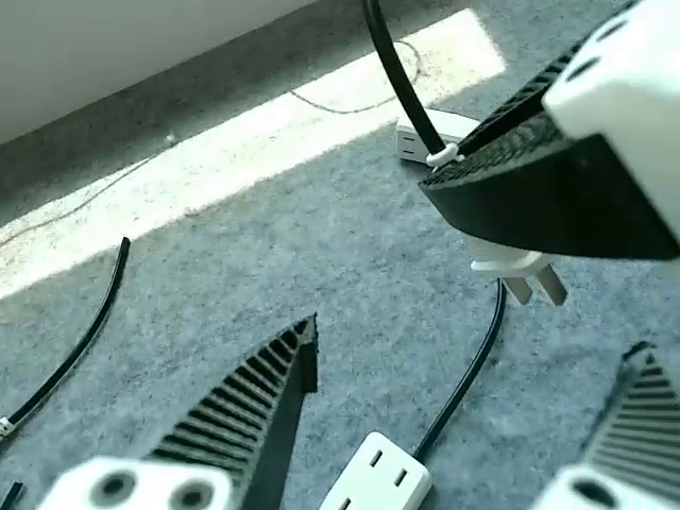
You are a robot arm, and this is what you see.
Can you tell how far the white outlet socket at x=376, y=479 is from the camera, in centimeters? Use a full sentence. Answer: The white outlet socket at x=376, y=479 has a depth from the camera of 19.0 cm.
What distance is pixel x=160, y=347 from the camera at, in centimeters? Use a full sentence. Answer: In this image, the depth of pixel x=160, y=347 is roughly 26.8 cm.
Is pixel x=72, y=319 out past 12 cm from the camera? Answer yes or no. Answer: yes
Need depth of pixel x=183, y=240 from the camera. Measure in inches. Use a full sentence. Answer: Measured from the camera, pixel x=183, y=240 is 12.3 in away.
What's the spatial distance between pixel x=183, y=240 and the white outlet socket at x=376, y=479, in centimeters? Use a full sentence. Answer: The distance from pixel x=183, y=240 to the white outlet socket at x=376, y=479 is 19.5 cm.
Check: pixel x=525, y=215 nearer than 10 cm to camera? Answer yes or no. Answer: yes
